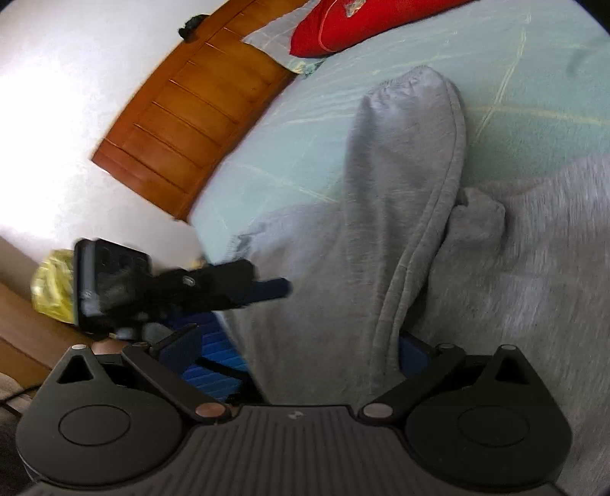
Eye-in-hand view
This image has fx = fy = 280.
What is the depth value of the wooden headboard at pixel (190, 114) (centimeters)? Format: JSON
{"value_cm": 111.0}
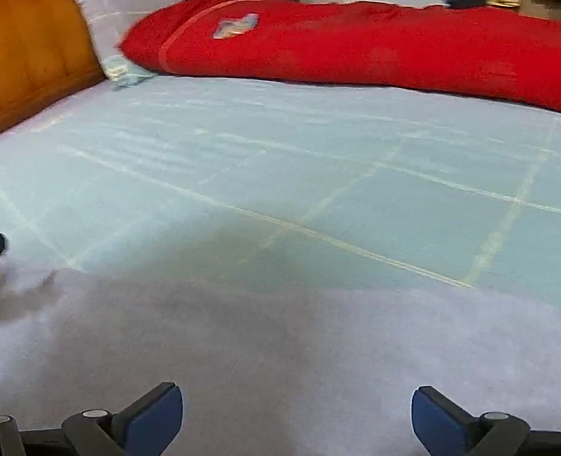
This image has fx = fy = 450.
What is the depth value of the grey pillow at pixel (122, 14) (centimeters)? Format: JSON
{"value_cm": 122.9}
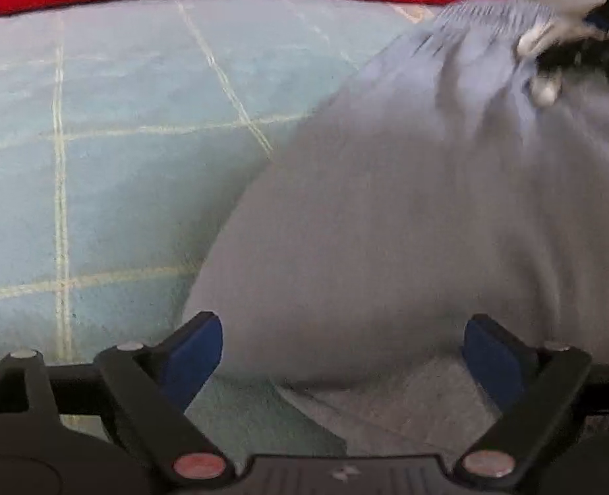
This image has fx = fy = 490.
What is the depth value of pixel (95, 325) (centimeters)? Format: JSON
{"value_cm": 23.1}
